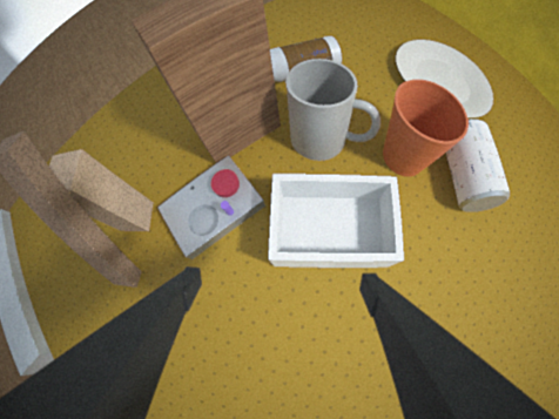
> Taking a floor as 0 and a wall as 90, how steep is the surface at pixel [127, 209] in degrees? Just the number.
90
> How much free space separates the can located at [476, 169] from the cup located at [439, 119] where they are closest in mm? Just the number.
19
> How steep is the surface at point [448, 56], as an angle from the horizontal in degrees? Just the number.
22
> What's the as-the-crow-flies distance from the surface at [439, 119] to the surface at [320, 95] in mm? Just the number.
159
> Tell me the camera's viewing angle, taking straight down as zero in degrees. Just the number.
19
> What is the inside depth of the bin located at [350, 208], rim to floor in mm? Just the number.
50
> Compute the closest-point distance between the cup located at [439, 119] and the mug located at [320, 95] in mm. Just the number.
12
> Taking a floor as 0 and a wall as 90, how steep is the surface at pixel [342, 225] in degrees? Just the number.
0
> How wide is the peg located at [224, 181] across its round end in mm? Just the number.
35
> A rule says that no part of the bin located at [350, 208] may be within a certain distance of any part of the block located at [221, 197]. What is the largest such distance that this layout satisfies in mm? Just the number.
15
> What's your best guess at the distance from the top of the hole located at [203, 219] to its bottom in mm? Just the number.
13
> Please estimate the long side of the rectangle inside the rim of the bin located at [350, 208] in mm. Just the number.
122
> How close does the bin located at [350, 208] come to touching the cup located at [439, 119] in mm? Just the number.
33
